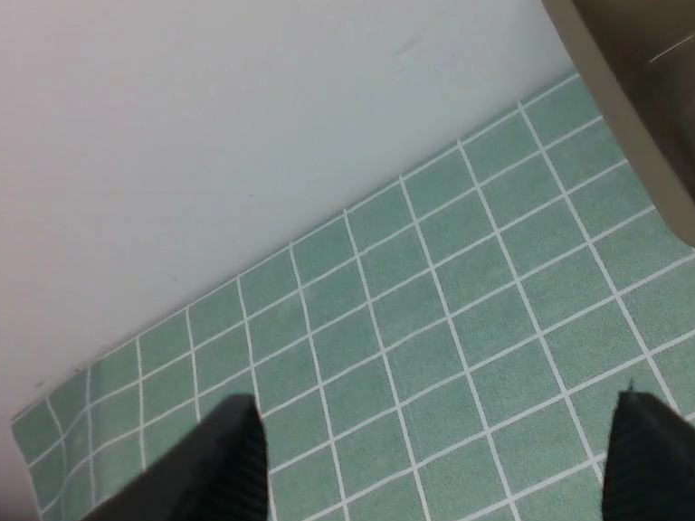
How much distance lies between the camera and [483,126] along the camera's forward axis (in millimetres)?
551

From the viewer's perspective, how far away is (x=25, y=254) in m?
0.556

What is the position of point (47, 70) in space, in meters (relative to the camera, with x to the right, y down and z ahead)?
(-0.158, -0.101, 0.448)

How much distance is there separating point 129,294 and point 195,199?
0.355 ft

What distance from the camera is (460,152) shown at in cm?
55.2

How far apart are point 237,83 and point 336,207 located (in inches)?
5.30

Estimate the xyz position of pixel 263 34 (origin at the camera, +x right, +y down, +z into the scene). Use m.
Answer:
(-0.046, -0.125, 0.455)

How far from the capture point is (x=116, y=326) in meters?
0.637

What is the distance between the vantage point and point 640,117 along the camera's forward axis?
388 millimetres

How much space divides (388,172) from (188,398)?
21.2 centimetres

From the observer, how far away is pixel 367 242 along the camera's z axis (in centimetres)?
56.2

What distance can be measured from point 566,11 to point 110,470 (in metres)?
0.432

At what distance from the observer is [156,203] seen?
21.37 inches

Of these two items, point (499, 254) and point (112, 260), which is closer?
point (499, 254)

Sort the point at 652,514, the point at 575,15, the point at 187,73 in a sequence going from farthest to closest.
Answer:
the point at 187,73 > the point at 575,15 > the point at 652,514

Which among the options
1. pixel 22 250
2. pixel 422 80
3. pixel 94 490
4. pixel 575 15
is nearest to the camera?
pixel 575 15

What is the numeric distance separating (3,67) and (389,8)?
20.6 cm

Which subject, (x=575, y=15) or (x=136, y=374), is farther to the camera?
(x=136, y=374)

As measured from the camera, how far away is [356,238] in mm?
569

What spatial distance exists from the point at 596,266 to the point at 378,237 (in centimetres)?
15.9

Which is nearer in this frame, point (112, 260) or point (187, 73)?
point (187, 73)

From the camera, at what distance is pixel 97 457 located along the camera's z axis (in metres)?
0.609

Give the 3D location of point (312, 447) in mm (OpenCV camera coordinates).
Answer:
(-21, 115, 508)
